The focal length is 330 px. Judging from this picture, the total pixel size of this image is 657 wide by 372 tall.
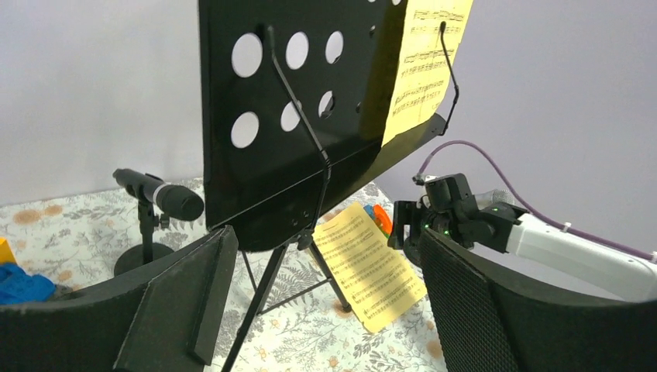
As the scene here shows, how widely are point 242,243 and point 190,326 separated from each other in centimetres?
10.5

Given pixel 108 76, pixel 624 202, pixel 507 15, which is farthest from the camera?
pixel 507 15

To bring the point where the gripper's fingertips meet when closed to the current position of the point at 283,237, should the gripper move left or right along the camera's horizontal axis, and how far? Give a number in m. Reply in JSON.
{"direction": "left", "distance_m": 0.028}

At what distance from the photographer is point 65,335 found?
0.055 metres

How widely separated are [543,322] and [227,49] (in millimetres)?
162

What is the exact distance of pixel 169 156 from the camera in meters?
0.778

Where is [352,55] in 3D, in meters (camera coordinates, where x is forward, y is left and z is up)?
(0.261, -0.018, 0.105)

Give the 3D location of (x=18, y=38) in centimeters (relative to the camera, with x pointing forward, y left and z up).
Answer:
(48.7, 45.8, 22.2)

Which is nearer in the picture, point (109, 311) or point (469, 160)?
point (109, 311)

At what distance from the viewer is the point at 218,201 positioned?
20.2 cm

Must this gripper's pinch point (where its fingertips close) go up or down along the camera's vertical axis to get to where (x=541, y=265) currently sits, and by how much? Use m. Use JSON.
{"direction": "down", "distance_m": 0.093}

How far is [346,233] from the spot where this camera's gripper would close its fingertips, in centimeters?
74.9

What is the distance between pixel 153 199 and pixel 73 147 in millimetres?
328

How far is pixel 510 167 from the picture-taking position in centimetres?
82.8

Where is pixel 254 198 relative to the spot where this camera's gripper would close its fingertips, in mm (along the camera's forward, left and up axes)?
(80, 50, 13)

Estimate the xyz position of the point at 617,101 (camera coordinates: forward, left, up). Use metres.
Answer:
(0.654, -0.570, 0.174)

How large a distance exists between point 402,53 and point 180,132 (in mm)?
599

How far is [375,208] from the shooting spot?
3.002 ft

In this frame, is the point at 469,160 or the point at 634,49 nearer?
the point at 634,49

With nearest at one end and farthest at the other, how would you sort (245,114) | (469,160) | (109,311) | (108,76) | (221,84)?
(109,311) → (221,84) → (245,114) → (108,76) → (469,160)

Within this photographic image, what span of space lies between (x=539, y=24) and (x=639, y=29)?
0.172 m

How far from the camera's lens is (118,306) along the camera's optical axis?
0.068m

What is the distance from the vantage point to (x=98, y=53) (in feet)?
1.821

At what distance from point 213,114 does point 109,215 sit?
673 mm

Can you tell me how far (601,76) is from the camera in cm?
66.4

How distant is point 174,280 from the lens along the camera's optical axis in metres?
0.092

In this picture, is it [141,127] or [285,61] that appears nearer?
[285,61]
